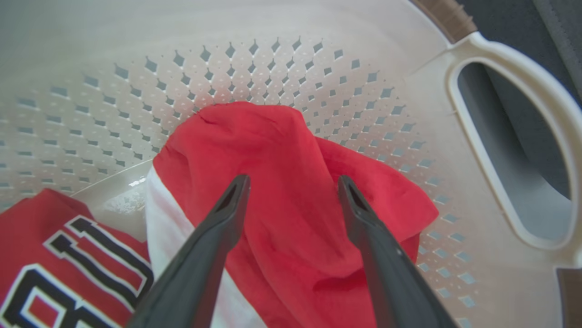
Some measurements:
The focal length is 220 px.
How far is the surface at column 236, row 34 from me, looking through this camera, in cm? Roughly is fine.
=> 11 cm.
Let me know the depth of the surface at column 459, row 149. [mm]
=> 113 mm.
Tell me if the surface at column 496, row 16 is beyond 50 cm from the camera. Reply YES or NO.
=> NO.
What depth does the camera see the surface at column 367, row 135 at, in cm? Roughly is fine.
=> 15 cm.
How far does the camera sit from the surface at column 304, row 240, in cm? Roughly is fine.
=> 12 cm.
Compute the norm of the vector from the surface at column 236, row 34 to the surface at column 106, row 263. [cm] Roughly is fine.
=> 14 cm.
